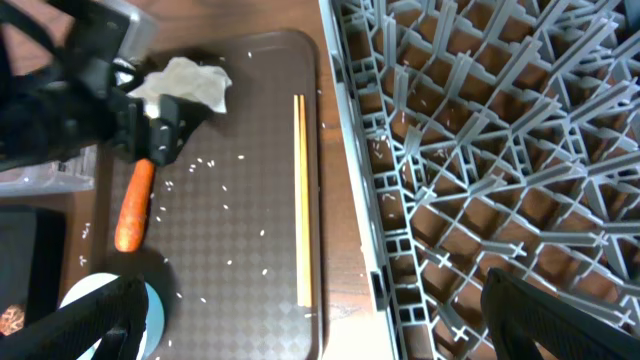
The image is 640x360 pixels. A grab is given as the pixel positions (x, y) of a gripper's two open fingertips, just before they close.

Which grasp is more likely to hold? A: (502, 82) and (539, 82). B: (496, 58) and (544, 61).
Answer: B

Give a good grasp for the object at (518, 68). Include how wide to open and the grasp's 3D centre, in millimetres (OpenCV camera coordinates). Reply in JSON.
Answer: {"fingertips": [[502, 61], [538, 59]], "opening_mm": 29, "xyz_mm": [181, -105, 287]}

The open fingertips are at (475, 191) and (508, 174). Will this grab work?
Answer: No

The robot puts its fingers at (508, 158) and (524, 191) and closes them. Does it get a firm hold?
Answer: No

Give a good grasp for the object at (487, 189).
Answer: [[478, 167], [497, 201]]

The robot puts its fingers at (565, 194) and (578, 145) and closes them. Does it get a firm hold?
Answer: No

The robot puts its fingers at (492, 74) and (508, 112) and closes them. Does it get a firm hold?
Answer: No

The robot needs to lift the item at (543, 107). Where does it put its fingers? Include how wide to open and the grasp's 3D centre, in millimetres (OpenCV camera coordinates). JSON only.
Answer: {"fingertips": [[528, 139], [542, 93]], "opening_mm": 43, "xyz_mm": [189, -53, 277]}

